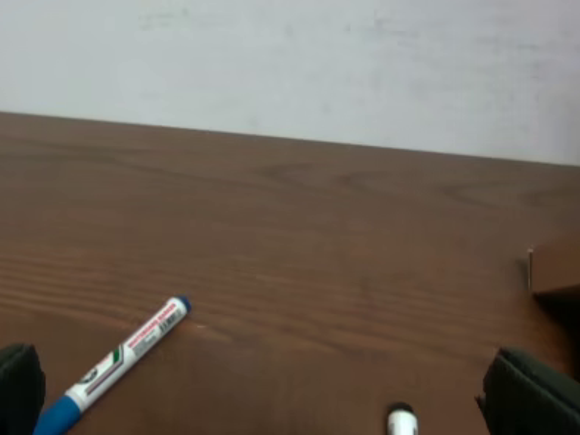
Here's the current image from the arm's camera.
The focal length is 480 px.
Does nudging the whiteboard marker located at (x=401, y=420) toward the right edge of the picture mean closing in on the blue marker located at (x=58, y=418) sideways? no
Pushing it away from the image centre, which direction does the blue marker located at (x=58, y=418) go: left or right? left
